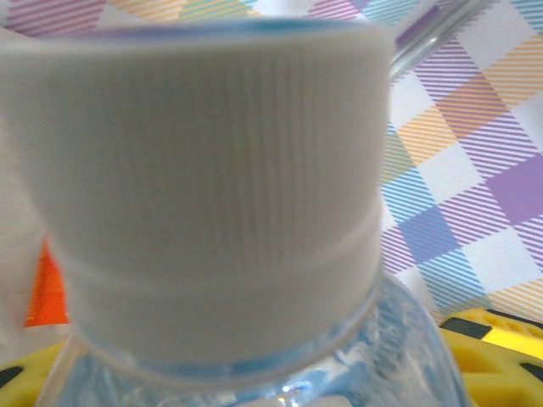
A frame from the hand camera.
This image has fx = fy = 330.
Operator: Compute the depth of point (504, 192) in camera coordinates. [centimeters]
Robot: 55.7 centimeters
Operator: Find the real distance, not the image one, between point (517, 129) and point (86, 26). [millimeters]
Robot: 671 millimeters
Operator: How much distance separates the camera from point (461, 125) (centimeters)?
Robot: 60.8 centimeters
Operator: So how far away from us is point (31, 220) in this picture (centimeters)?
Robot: 30.9 centimeters
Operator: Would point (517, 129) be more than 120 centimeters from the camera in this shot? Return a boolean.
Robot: false
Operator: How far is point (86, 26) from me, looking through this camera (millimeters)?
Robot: 428 millimeters
